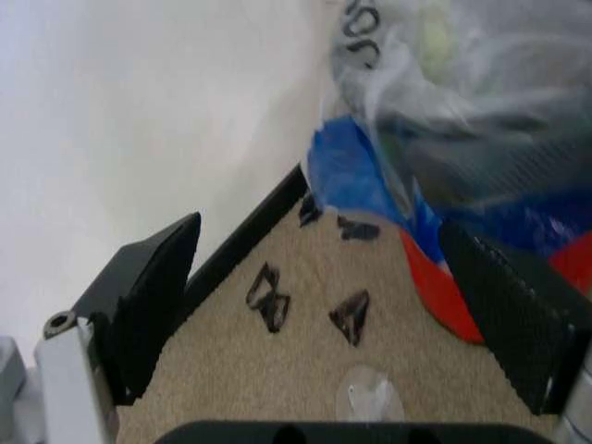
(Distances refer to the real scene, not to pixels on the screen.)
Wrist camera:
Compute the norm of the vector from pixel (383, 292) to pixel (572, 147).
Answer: 0.293 meters
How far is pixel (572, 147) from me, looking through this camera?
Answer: 0.145 meters
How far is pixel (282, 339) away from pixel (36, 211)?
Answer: 0.365 meters
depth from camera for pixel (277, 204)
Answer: 0.564 meters
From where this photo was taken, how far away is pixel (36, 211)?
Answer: 0.401 meters
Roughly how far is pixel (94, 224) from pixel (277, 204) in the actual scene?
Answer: 0.293 meters
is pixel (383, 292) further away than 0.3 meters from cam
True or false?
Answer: True
